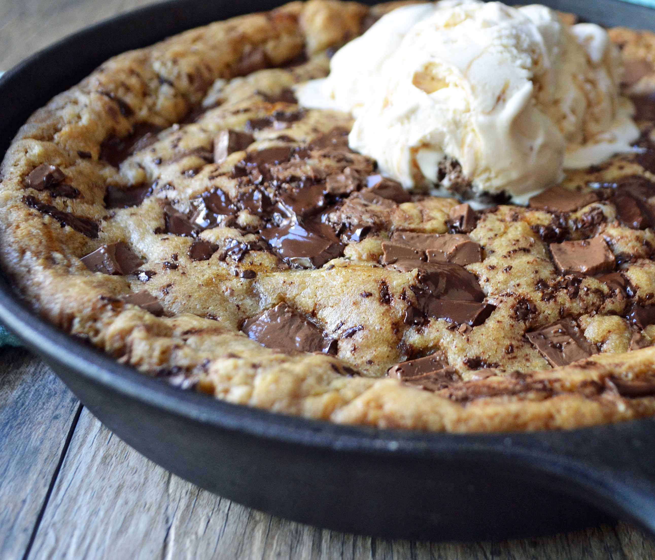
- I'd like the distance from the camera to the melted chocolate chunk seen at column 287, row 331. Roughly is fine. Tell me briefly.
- Close to 23 cm.
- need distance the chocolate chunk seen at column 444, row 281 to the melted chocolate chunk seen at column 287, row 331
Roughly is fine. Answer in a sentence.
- I get 4 cm.
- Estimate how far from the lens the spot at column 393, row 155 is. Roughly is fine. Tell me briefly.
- 28 cm.
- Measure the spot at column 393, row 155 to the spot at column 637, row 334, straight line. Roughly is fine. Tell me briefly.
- Looks like 9 cm.
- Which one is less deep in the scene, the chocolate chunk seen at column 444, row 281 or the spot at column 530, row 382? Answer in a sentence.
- The spot at column 530, row 382 is nearer.
